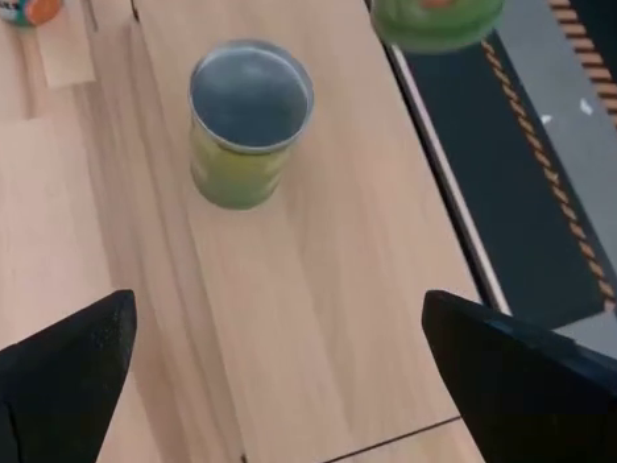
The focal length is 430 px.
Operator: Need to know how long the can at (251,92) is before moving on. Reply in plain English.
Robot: close to 0.109 m
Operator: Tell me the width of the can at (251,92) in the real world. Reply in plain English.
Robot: Somewhere near 0.062 m.
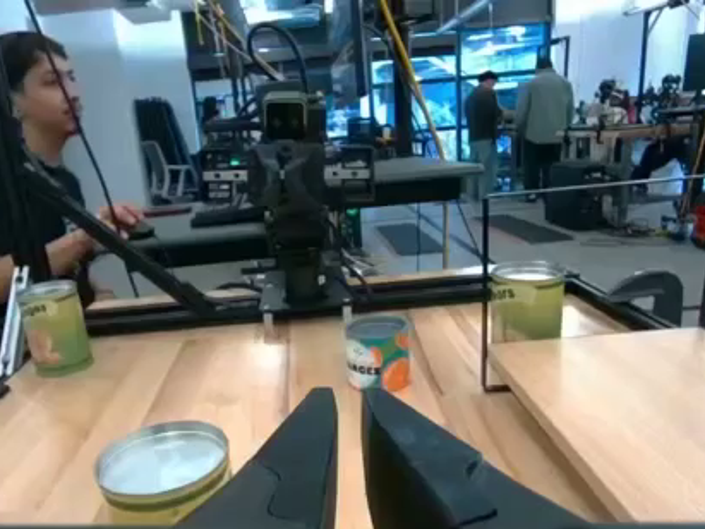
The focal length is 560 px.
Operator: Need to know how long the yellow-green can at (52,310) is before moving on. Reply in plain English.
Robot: close to 0.108 m
